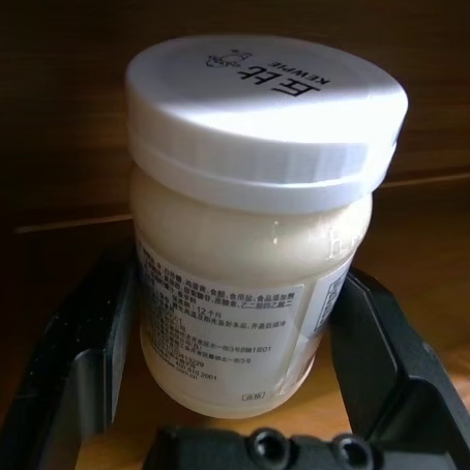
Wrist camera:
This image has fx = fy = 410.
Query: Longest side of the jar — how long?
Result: 0.088 m
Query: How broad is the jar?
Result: 0.043 m
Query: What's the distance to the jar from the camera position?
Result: 0.064 m
